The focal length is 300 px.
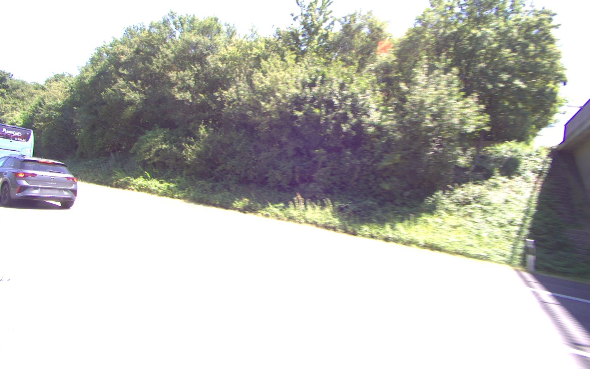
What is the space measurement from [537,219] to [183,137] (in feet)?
83.7

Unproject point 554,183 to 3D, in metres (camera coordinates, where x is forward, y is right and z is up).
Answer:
(17.35, 14.77, 0.51)

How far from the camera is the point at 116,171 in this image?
29134 mm

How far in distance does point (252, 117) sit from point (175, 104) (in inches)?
520

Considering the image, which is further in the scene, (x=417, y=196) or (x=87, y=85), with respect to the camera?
(x=87, y=85)

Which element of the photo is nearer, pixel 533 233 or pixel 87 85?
pixel 533 233

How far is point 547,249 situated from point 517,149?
10.4 metres

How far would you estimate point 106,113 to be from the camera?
3245cm

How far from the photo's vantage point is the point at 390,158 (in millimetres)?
16523

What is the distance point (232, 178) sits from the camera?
22.2m

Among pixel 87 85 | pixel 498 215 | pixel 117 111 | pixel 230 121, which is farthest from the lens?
pixel 87 85

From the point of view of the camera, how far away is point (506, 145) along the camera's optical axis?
70.1 feet

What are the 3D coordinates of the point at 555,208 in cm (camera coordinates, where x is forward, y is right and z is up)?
(1548, 1324, -76)

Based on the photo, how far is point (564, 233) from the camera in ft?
43.7

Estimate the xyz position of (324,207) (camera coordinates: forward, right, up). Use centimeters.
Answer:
(1774, 168, -83)

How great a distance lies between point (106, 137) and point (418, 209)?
113 ft

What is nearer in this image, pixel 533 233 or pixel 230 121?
pixel 533 233

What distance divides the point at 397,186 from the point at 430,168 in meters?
2.04

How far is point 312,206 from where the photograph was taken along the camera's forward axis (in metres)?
17.4

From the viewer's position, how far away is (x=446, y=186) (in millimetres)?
17854

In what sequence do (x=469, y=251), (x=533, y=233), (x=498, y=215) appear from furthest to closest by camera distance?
(x=498, y=215) → (x=533, y=233) → (x=469, y=251)

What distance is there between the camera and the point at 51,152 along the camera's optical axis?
3825 centimetres

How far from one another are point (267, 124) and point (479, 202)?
13.2 meters
